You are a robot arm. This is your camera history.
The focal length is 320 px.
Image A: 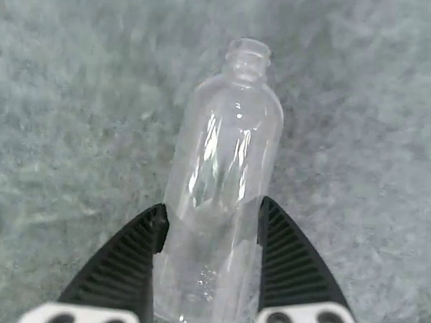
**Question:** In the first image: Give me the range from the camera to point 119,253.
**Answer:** 0.099 meters

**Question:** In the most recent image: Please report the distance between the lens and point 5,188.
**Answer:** 0.159 meters

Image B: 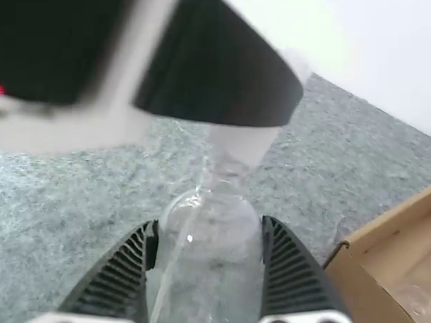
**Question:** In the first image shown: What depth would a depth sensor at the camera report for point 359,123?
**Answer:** 0.192 meters

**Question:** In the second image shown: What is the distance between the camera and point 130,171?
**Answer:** 0.284 meters

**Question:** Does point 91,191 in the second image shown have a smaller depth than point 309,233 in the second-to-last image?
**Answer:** no

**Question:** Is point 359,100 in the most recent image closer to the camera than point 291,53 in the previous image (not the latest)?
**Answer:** no

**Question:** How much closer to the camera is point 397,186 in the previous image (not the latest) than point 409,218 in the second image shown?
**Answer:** 0.053 meters

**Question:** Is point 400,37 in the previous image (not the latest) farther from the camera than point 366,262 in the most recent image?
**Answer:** no

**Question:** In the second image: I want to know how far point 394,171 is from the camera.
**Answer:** 0.337 meters

